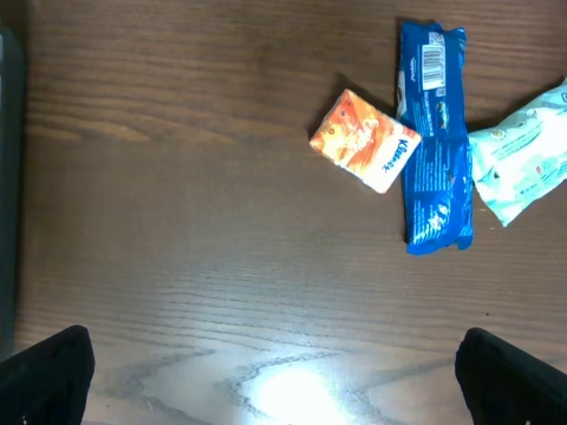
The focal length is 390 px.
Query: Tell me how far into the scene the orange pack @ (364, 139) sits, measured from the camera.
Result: Approximately 11.9in
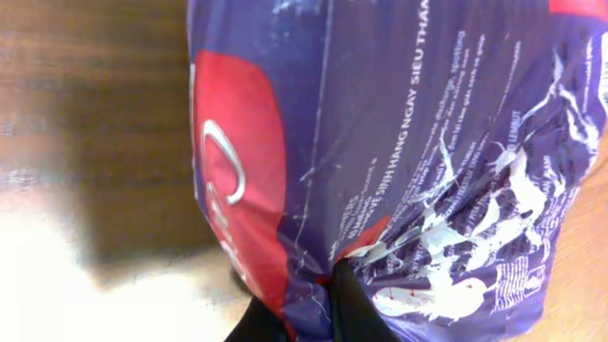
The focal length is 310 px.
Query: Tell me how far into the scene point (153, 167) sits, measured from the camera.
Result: Approximately 3.8in
